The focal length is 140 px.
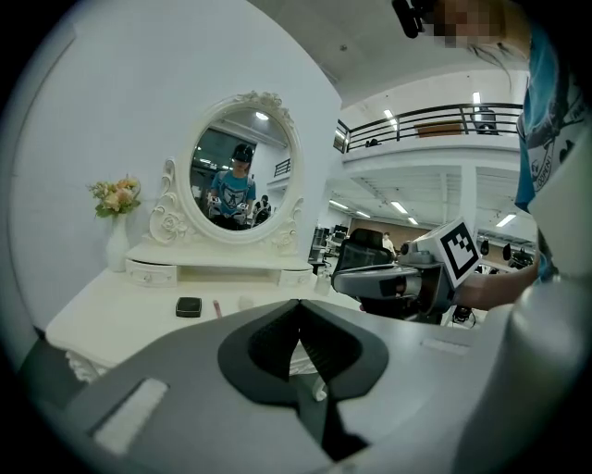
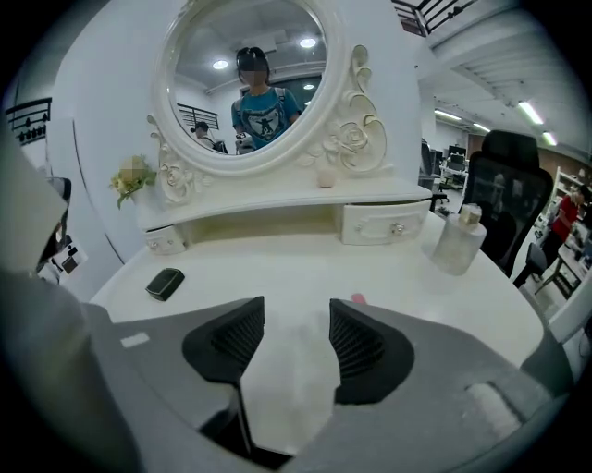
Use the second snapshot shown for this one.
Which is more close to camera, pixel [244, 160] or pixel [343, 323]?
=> Pixel [343, 323]
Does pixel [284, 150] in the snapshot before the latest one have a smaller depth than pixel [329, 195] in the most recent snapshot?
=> No
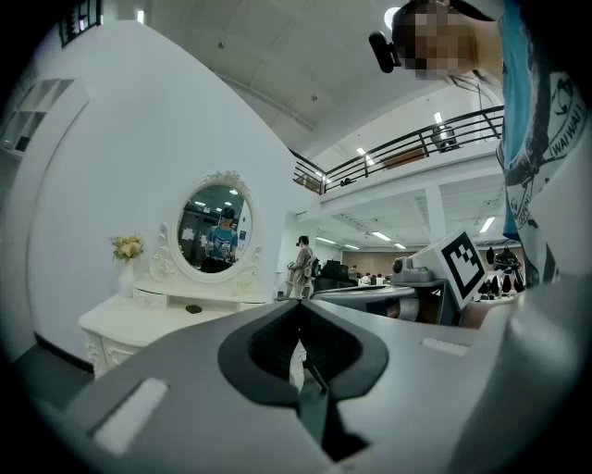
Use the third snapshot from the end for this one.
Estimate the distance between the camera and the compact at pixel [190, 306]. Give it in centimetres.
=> 28.8 cm
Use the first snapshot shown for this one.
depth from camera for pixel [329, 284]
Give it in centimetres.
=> 58.0 cm
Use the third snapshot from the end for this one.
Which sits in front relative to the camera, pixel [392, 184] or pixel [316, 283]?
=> Pixel [316, 283]
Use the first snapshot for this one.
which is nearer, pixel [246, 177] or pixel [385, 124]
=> Pixel [246, 177]
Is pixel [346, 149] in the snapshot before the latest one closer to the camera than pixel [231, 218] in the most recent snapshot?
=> Yes
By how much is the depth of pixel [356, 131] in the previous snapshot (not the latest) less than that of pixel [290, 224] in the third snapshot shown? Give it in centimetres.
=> 391.0 cm
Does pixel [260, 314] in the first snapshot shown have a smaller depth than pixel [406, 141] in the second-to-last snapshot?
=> Yes
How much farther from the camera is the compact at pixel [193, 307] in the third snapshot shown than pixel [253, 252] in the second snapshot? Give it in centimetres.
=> 32.0 cm
